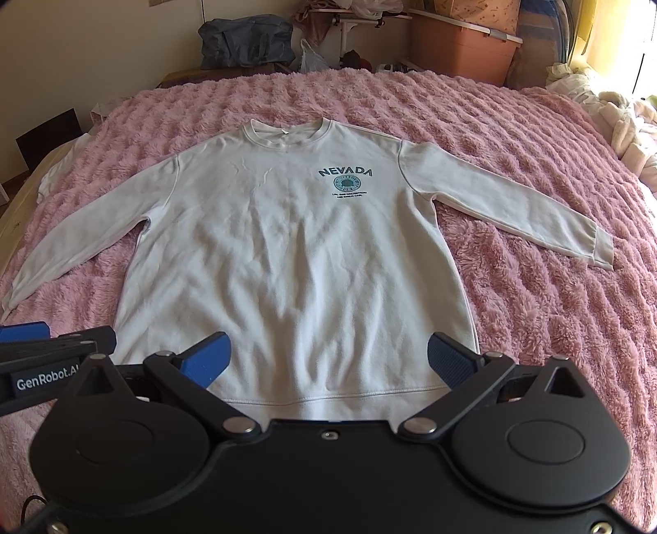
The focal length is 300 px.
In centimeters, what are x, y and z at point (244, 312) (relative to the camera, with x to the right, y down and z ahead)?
(-10.8, 6.0, 37.1)

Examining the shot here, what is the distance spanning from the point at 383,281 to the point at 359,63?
1521 millimetres

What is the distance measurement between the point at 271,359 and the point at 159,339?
0.15m

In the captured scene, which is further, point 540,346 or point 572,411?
point 540,346

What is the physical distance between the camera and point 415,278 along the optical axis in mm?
412

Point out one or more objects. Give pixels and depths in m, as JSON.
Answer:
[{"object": "blanket", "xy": [534, 296], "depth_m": 0.392}]

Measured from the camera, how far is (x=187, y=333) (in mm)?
351

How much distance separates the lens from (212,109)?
0.73m

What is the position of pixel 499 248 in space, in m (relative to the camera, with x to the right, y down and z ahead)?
(0.271, -0.027, 0.439)

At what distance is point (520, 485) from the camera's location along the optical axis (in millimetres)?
34

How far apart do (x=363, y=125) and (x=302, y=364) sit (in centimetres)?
55.4

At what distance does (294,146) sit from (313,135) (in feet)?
0.18

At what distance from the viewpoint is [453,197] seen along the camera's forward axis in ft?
1.58

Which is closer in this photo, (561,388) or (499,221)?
(561,388)

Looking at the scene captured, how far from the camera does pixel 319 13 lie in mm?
1287

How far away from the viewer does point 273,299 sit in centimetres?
38.2

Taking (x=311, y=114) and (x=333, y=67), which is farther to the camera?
(x=333, y=67)

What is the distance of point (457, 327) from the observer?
349 mm
